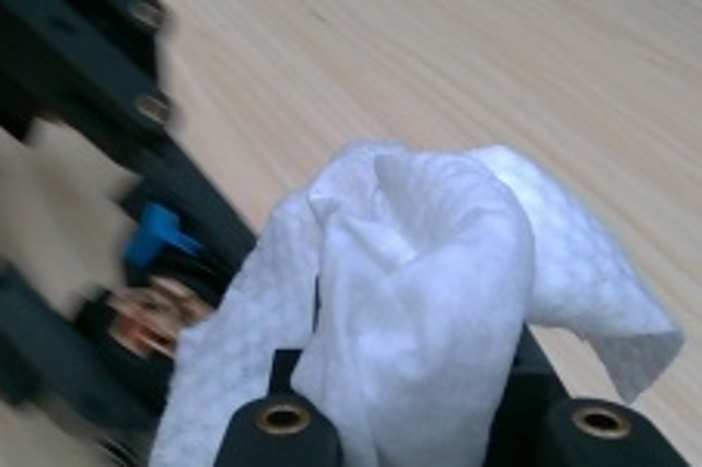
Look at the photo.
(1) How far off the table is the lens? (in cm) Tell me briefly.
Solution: The camera is 16.0 centimetres above the table.
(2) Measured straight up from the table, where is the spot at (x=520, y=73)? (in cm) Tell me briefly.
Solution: The spot at (x=520, y=73) is 0.0 centimetres above the table.
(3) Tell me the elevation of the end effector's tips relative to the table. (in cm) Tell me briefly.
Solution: The tool tip's height over the table is 7.5 centimetres.
